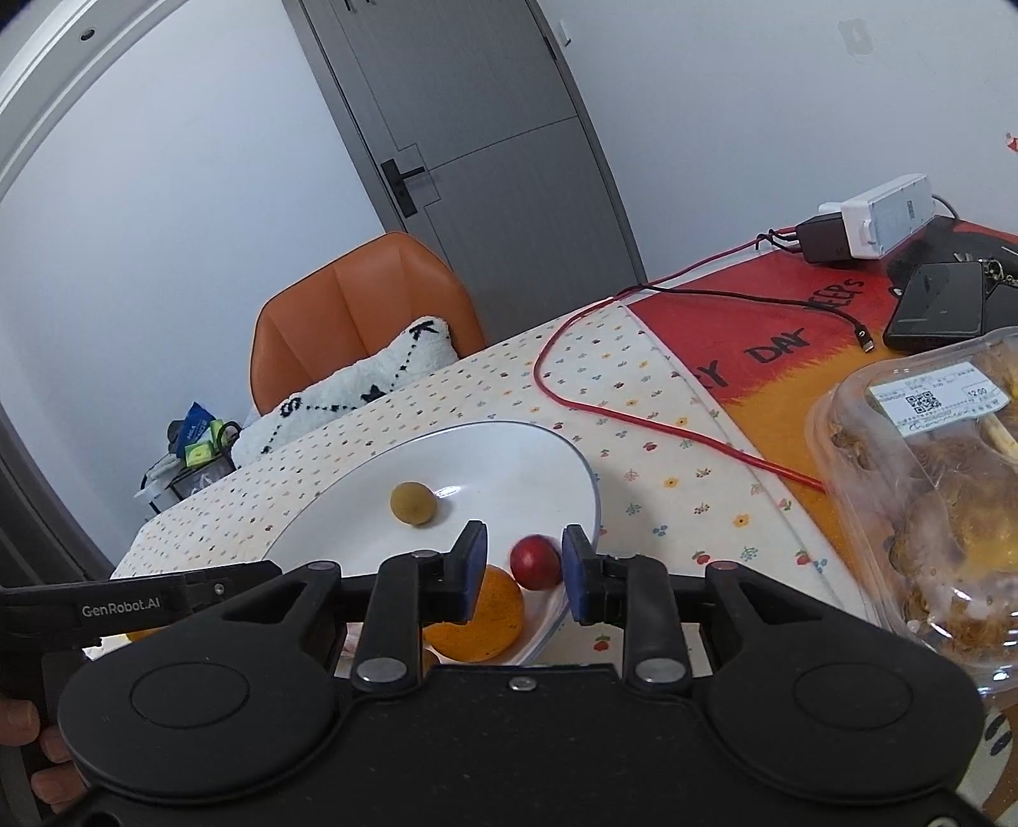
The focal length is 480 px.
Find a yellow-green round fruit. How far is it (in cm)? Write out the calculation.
Position in the image: (414, 503)
Endpoints: (391, 494), (436, 512)
Span in pixels = sqrt((436 - 391)**2 + (512 - 494)**2) = 48 px
Real span ~ 2.9 cm
Distance from the camera = focal length * real span / span in pixels = 480 * 2.9 / 48 = 29.0 cm
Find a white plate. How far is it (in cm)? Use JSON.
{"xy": [509, 455], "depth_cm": 26.7}
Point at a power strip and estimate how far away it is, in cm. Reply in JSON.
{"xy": [885, 217], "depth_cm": 29.9}
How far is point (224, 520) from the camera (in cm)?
42.3
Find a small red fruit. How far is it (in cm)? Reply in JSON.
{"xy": [536, 562], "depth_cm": 18.2}
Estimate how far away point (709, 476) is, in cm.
22.9
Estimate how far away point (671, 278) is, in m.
0.50
